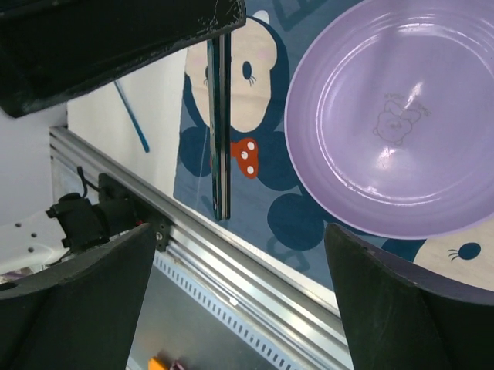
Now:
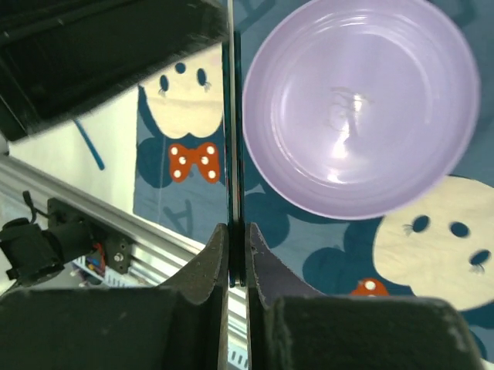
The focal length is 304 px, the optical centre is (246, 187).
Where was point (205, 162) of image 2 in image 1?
[245, 157]
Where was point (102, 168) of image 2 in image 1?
[147, 151]
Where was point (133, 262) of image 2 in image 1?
[170, 242]
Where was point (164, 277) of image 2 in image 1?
[198, 261]
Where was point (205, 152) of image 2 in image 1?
[245, 147]
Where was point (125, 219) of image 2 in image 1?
[166, 200]
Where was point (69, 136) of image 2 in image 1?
[119, 117]
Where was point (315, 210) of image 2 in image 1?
[349, 220]
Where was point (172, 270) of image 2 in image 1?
[206, 255]
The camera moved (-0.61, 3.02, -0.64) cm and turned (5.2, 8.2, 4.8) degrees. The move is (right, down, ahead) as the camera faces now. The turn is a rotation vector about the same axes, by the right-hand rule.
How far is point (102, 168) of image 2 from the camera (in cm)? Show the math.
In image 1: (147, 151)
Lens distortion: small
Corrected for the turn = (147, 151) rotated by (-5.2, -8.2, -4.8) degrees = (95, 188)
Disparity in y = 188 − 168 = 20 px
Pixels from centre = 188 − 187 = 1 px
Depth = (focal length × move down − pixels from centre × move ahead) / disparity = (304 × 3.02 − 1 × (-0.64)) / 20 = (918.08 − (-0.64)) / 20 = 918.72 / 20 = 45.9 cm
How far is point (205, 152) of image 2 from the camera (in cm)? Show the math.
In image 1: (245, 147)
Lens distortion: small
Corrected for the turn = (245, 147) rotated by (-5.2, -8.2, -4.8) degrees = (199, 177)
Disparity in y = 177 − 152 = 25 px
Pixels from centre = 177 − 187 = -10 px
Depth = (focal length × move down − pixels from centre × move ahead) / disparity = (304 × 3.02 − (-10) × (-0.64)) / 25 = (918.08 − 6.4) / 25 = 911.68 / 25 = 36.5 cm
